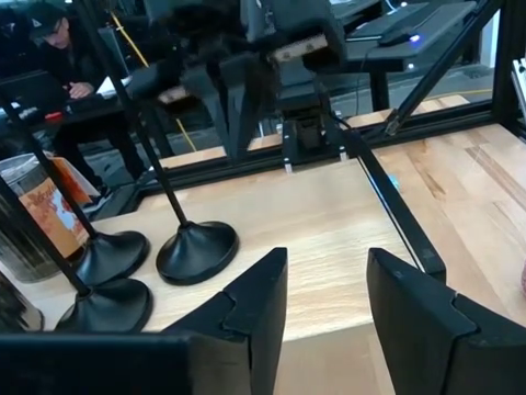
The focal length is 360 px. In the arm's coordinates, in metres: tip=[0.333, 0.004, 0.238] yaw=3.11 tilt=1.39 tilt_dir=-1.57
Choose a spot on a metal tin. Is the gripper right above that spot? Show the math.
Metal tin: pixel (7, 313)
Going straight down, the gripper lands: below the image
Gap right in the image ~ -0.223 m
Gap up in the image ~ 0.081 m
Image right, in the arm's axes = (cos(yaw), sin(yaw)) = (cos(3.11), sin(3.11)) = (-1.000, 0.032)
Image up, in the arm's axes = (-sin(yaw), cos(yaw)) = (-0.032, -1.000)
Move = gap right * image right + gap up * image up = -0.223 * (-1.000, 0.032) + 0.081 * (-0.032, -1.000) = (0.220, -0.088) m
Target = tip + move = (0.333, 0.004) + (0.220, -0.088) = (0.553, -0.084) m
Length of the move = sqrt(0.220**2 + (-0.088)**2) = 0.237 m
Lined up (within 0.02 m)? 0.237 >= 0.02, so no
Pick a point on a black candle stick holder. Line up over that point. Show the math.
Black candle stick holder: pixel (196, 254)
Going straight down, the gripper lands: below the image
Gap right in the image ~ -0.107 m
Gap up in the image ~ 0.138 m
Image right, in the arm's axes = (cos(yaw), sin(yaw)) = (cos(3.11), sin(3.11)) = (-1.000, 0.032)
Image up, in the arm's axes = (-sin(yaw), cos(yaw)) = (-0.032, -1.000)
Move = gap right * image right + gap up * image up = -0.107 * (-1.000, 0.032) + 0.138 * (-0.032, -1.000) = (0.103, -0.141) m
Target = tip + move = (0.333, 0.004) + (0.103, -0.141) = (0.436, -0.137) m
Length of the move = sqrt(0.103**2 + (-0.141)**2) = 0.175 m
Lined up already (within 0.02 m)? 0.175 >= 0.02, so no
